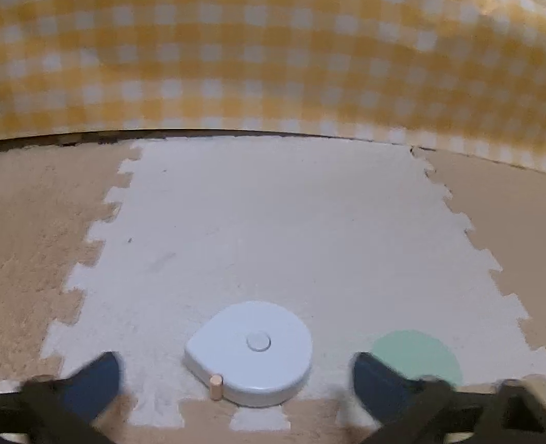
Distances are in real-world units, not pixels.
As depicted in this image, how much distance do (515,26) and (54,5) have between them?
0.441m

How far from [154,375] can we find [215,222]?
124mm

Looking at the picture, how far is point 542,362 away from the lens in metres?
0.185

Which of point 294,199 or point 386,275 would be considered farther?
point 294,199

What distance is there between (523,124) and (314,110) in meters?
0.264

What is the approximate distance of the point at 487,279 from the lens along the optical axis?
0.242m

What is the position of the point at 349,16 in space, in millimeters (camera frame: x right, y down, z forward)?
(71, -184, 304)

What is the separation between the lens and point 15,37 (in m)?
0.282

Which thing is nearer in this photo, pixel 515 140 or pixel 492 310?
pixel 492 310

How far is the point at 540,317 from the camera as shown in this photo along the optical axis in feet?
0.709

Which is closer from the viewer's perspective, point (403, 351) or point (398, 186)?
point (403, 351)

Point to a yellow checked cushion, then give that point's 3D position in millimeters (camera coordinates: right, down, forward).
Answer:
(238, 30), at (-27, -172, 313)

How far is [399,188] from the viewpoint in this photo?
328 mm

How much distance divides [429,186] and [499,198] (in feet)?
0.277

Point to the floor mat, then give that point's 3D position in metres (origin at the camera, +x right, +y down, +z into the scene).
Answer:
(268, 221), at (-0.003, 0.000, 0.272)

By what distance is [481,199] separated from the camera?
1.095ft

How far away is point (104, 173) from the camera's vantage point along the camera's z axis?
0.310 m

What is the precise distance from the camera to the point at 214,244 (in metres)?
0.247

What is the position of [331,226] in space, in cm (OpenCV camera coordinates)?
(4.2, 0.3, 27.3)

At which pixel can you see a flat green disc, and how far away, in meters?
[416, 355], 0.172 meters

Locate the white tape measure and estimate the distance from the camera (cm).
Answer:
[250,361], 16.2 cm
